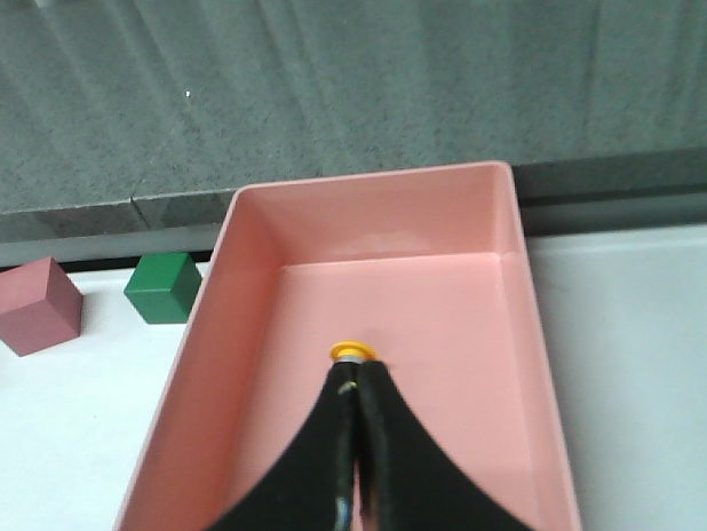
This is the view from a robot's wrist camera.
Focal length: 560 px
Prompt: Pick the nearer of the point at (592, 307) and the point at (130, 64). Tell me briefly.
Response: Looks like the point at (592, 307).

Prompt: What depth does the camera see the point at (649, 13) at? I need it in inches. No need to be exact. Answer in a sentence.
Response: I'd say 24 in.

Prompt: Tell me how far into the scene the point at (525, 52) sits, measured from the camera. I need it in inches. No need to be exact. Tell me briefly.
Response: 23 in or so.

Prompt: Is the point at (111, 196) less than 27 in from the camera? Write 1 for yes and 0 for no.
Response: 1

